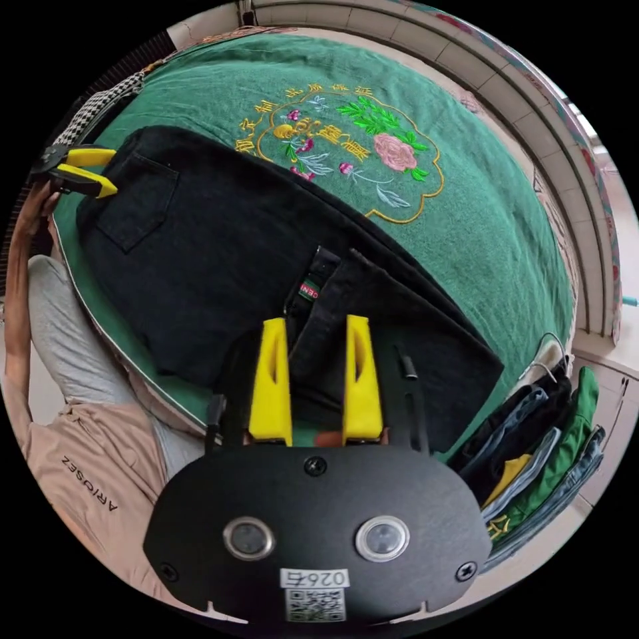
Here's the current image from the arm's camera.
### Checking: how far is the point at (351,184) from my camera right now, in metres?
0.218 m

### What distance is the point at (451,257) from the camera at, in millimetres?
240 mm

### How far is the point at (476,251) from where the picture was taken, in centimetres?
24.2 cm

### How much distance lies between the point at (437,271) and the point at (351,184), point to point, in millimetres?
175 mm

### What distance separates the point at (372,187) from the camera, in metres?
0.220 m

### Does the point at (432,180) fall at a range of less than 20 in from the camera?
yes

